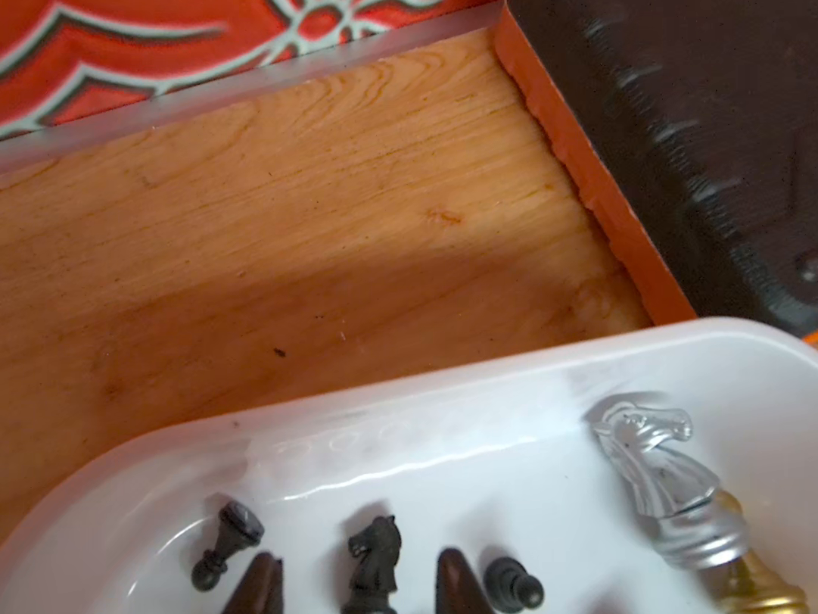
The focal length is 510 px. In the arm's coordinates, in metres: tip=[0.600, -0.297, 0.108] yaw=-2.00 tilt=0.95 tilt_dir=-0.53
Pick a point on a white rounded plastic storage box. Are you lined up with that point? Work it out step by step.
White rounded plastic storage box: at (361, 453)
Going straight down, the gripper lands at: (321, 569)
Offset right in the picture ≈ 0.011 m
Offset up in the picture ≈ 0.031 m
Picture right, in the arm's axes = (cos(yaw), sin(yaw)) = (cos(-2.00), sin(-2.00)) = (-0.416, -0.909)
Picture up, in the arm's axes = (-sin(yaw), cos(yaw)) = (0.909, -0.416)
Move = offset right · picture right + offset up · picture up = 0.011 · (-0.416, -0.909) + 0.031 · (0.909, -0.416) = (0.024, -0.023) m
Target = tip + move = (0.600, -0.297) + (0.024, -0.023) = (0.624, -0.320) m
Distance to move = √(0.024² + (-0.023)²) = 0.033 m
Lined up (within 0.02 m)? 0.033 ≥ 0.02, so no
